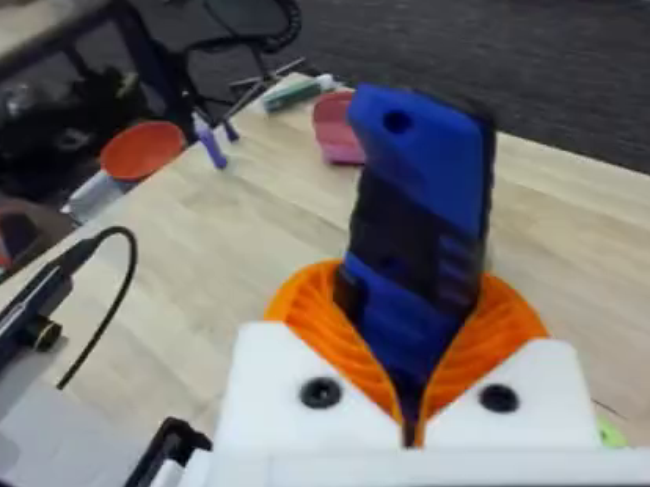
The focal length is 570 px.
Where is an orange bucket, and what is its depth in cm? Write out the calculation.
Pixel: (146, 145)
Opposite edges: (108, 172), (176, 126)
Span in the image = sqrt((176 - 108)^2 + (172 - 126)^2) = 82 px
True span: about 14.5 cm
Depth = focal length * true span / span in the image = 570 * 14.5 / 82 = 100.8 cm
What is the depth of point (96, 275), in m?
0.813
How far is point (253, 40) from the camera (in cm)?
198.8
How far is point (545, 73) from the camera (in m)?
2.637
